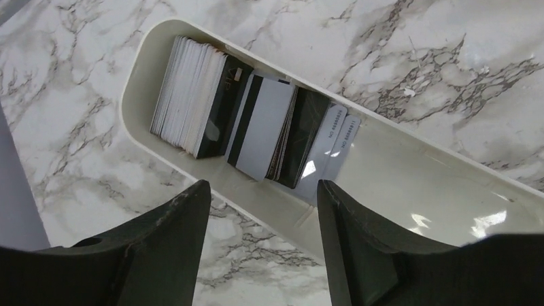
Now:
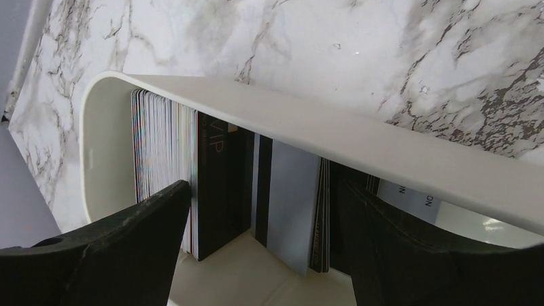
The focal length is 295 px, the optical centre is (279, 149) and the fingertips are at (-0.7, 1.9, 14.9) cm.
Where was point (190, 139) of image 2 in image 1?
[213, 73]
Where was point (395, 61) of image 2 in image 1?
[340, 63]
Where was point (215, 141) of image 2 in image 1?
[227, 81]
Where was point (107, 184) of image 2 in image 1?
[137, 93]
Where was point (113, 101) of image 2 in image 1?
[163, 38]
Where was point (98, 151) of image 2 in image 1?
[141, 69]
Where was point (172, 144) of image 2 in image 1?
[199, 76]
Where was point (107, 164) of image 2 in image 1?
[142, 79]
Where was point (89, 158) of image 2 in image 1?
[134, 72]
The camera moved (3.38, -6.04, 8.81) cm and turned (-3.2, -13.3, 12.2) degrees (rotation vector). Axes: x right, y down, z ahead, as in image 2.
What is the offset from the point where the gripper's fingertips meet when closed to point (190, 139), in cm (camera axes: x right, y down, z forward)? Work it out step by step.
Match in image 1: (213, 73)
Lens distortion: small
Without the rotation = (213, 73) rotated by (3.2, 13.3, -12.2) degrees = (266, 66)
Parallax in x = 266 - 190 = 76 px
Pixels from centre = 266 - 279 = -13 px
Depth = (focal length * move right - pixels from centre * move ahead) / parallax = (295 * 3.38 - (-13) * 8.81) / 76 = (997.1 - (-114.53)) / 76 = 1111.63 / 76 = 14.6 cm
Right of the camera = (x - centre x) * depth / focal length = (190 - 279) * 14.6 / 295 = -4.4 cm
Down from the camera = (y - centre y) * depth / focal length = (139 - 149) * 14.6 / 295 = -0.5 cm
Offset = (right, down, depth) - fingertips = (-4.4, -0.5, 14.6) - (-0.7, 1.9, 14.9) = (-3.7, -2.4, -0.3) cm
Between the fingers? no
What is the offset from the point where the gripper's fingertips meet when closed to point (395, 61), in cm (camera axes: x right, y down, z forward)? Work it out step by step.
Match in image 1: (340, 63)
Lens distortion: small
Without the rotation = (340, 63) rotated by (3.2, 13.3, -12.2) degrees = (394, 18)
Parallax in y = 18 - 61 = -43 px
Pixels from centre = 18 - 149 = -131 px
Depth = (focal length * move down - pixels from centre * move ahead) / parallax = (295 * (-6.04) - (-131) * 8.81) / (-43) = (-1781.8 - (-1154.11)) / (-43) = -627.69 / (-43) = 14.6 cm
Right of the camera = (x - centre x) * depth / focal length = (395 - 279) * 14.6 / 295 = 5.7 cm
Down from the camera = (y - centre y) * depth / focal length = (61 - 149) * 14.6 / 295 = -4.4 cm
Offset = (right, down, depth) - fingertips = (5.7, -4.4, 14.6) - (-0.7, 1.9, 14.9) = (6.4, -6.3, -0.3) cm
Between the fingers? no
